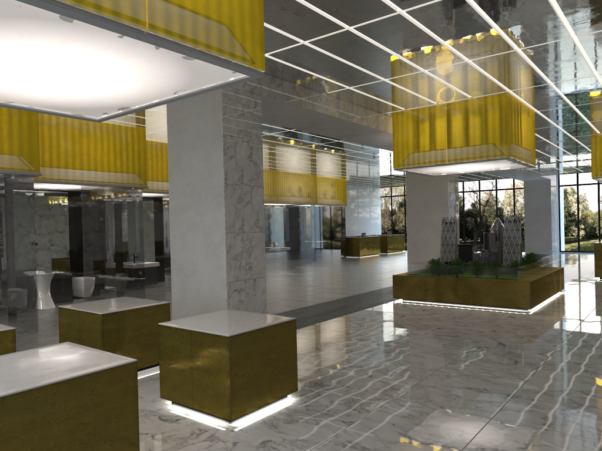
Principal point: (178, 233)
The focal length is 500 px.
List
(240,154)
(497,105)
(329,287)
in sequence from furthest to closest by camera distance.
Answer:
(329,287)
(497,105)
(240,154)

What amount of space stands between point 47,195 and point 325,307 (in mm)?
9625

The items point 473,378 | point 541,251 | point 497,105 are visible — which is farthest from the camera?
point 541,251

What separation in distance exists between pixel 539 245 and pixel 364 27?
3606cm

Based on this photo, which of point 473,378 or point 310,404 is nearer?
point 310,404

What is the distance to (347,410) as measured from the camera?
6.70 meters

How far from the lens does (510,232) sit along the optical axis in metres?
15.8

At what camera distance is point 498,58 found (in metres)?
10.5

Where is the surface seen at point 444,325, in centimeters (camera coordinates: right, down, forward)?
(640, 222, 1210)

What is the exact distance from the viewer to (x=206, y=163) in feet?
34.2

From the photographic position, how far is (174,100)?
645 centimetres

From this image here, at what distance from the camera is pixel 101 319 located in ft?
26.3

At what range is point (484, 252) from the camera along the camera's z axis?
629 inches

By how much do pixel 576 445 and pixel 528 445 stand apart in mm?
503

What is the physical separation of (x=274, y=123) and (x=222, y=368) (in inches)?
371

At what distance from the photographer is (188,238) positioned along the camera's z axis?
10.9 m

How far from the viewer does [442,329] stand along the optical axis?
11633 millimetres

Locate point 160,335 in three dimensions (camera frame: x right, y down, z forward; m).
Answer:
(-0.26, 1.43, 7.02)

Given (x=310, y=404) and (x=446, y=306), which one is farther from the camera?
(x=446, y=306)

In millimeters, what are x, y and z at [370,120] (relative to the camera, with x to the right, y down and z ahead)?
(5726, -3376, 14965)

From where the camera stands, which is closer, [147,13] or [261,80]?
[147,13]

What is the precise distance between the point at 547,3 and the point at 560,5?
0.31 metres

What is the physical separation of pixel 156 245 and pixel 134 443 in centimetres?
1836
